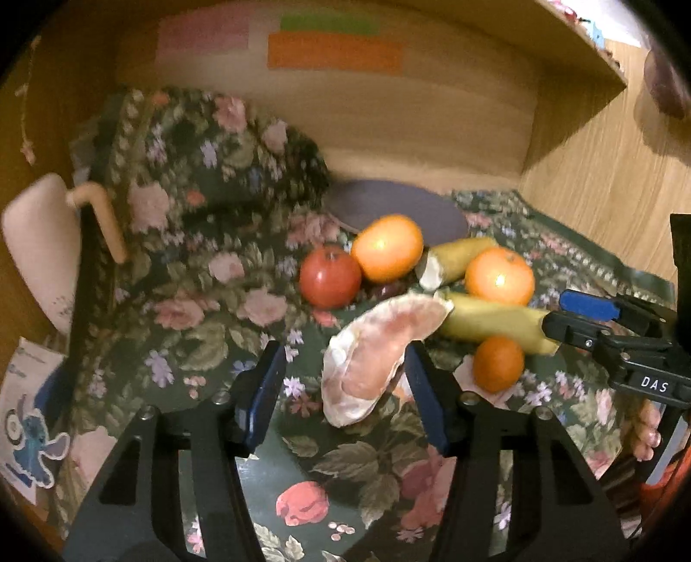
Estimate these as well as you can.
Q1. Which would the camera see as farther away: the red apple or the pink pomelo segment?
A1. red apple

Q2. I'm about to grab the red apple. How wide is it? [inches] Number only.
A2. 1.9

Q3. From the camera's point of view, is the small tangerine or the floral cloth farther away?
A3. floral cloth

